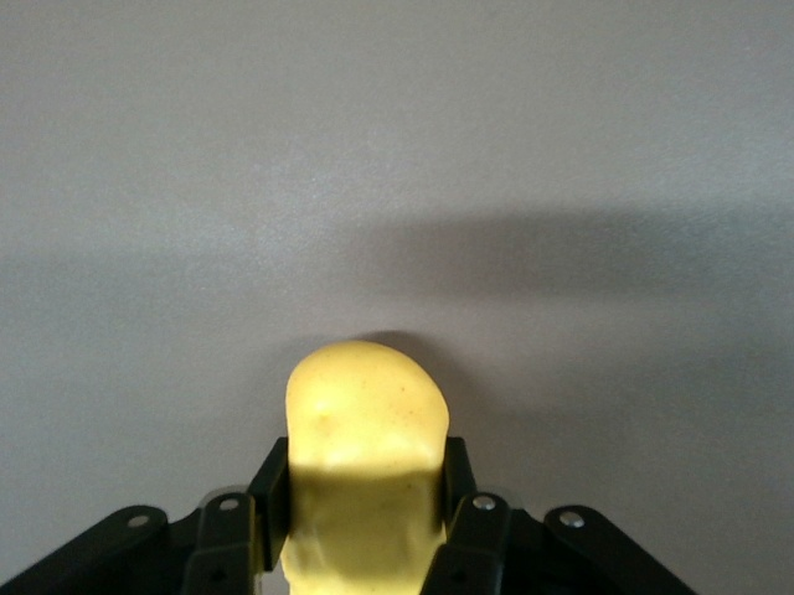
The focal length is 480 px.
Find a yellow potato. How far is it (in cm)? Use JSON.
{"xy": [366, 420], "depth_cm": 13.4}
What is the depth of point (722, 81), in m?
0.151
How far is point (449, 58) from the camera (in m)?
0.159
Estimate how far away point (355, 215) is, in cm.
16.8
